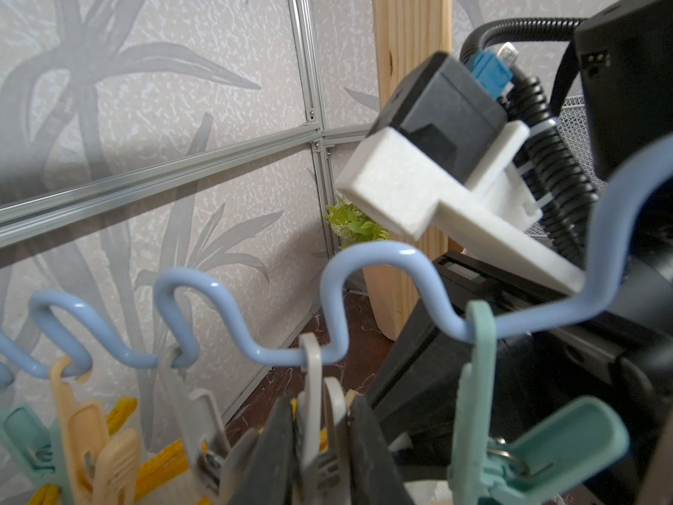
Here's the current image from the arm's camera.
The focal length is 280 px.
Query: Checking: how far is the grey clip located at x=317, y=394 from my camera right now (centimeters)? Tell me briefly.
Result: It's about 7.4 centimeters away.
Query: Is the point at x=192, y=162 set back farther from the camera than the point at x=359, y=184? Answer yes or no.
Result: Yes.
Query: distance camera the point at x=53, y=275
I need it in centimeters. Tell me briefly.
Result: 29.1 centimeters from the camera.
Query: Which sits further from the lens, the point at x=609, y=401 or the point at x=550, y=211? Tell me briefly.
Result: It's the point at x=550, y=211.
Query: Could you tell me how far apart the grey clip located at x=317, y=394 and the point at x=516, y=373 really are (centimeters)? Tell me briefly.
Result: About 7.0 centimeters, straight-line.
